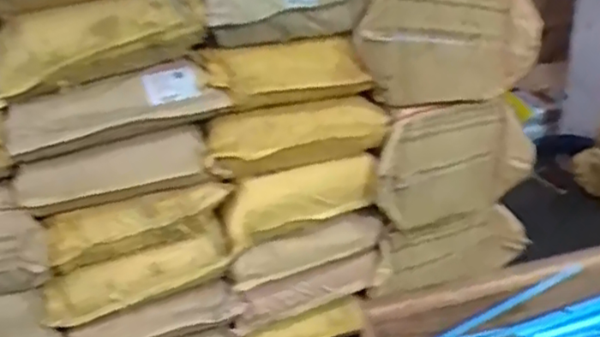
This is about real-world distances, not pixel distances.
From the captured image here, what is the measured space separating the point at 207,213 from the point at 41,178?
13.82 inches

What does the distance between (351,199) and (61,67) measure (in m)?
0.721

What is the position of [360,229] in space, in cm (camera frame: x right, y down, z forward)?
(14.8, 15.1, 153.0)

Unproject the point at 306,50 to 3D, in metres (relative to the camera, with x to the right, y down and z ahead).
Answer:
(0.014, -0.250, 1.314)

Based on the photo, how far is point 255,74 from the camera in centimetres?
128.8

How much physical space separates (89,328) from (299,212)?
524 millimetres

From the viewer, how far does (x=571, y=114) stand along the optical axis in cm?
236.2

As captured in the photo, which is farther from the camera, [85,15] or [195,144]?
[195,144]

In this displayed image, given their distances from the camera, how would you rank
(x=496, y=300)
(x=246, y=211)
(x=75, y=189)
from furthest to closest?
(x=246, y=211) > (x=75, y=189) > (x=496, y=300)

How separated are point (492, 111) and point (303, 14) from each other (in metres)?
0.546

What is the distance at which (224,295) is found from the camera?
4.698ft

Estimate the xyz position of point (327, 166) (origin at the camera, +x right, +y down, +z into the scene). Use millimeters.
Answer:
(65, -5, 1447)

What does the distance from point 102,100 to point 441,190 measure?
83.3 centimetres

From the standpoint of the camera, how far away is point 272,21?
124.5cm

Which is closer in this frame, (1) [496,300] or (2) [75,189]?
(1) [496,300]

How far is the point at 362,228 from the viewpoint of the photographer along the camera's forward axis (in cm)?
153.3

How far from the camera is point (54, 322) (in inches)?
51.88

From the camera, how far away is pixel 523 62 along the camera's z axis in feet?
4.582

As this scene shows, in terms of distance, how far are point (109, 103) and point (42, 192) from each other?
0.227m

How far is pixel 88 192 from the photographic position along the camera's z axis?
1.261 meters

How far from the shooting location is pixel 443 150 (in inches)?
58.67

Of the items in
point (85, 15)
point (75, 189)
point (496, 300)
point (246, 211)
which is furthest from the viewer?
point (246, 211)

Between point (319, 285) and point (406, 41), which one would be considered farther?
point (319, 285)
